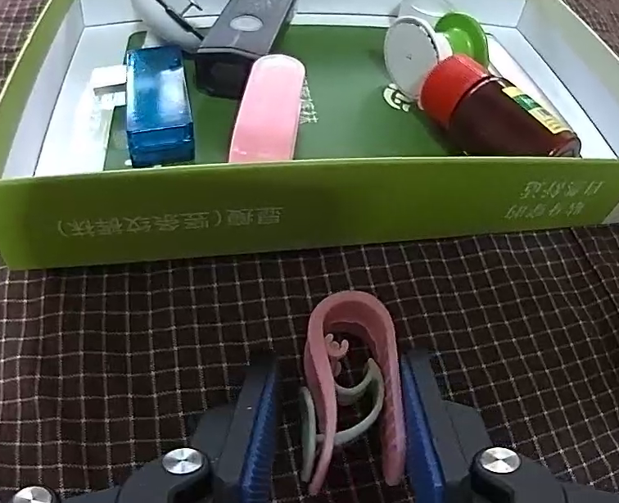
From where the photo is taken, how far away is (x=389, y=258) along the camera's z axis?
0.493 ft

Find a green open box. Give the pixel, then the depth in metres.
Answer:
(304, 219), 0.131 metres

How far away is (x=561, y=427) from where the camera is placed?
12.4 cm

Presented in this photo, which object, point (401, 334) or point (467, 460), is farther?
point (401, 334)

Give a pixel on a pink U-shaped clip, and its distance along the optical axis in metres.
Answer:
[378, 333], 0.122 metres

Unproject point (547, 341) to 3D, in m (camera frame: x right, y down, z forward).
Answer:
(0.072, 0.028, 0.140)

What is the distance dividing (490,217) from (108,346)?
0.383 feet

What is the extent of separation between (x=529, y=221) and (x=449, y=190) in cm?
4.1

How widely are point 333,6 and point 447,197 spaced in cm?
14.2

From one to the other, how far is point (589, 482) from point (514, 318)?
0.181 feet

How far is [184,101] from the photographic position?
155 mm

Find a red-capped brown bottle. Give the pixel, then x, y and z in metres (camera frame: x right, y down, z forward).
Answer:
(493, 104), at (0.060, -0.048, 0.153)

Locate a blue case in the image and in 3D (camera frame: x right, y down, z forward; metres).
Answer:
(161, 104), at (-0.048, -0.047, 0.154)

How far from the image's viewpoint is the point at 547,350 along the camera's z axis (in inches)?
5.46

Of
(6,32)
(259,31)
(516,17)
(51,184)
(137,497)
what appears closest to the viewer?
(137,497)

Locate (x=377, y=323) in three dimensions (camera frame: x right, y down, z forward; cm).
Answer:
(1.7, 1.8, 12.2)

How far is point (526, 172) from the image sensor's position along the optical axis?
0.131 m

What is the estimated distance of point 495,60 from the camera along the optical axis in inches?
8.11

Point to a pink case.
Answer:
(268, 108)

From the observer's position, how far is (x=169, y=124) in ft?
0.488

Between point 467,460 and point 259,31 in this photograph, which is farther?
point 259,31

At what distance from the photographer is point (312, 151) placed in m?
0.170
